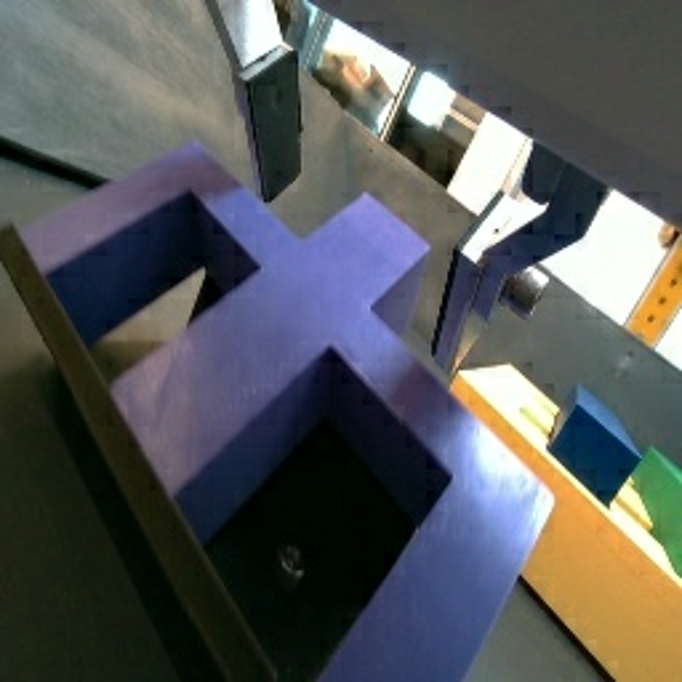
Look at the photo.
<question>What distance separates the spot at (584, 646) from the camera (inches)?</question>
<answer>approximately 8.9 inches</answer>
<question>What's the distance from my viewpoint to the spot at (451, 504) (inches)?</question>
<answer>approximately 3.9 inches</answer>
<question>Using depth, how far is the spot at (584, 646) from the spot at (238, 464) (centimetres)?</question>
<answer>approximately 22.5 centimetres</answer>
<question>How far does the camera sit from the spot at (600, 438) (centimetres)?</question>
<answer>approximately 23.1 centimetres</answer>
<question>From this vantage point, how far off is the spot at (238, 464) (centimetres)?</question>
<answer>approximately 11.0 centimetres</answer>
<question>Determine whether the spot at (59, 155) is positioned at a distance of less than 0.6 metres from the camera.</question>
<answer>yes</answer>
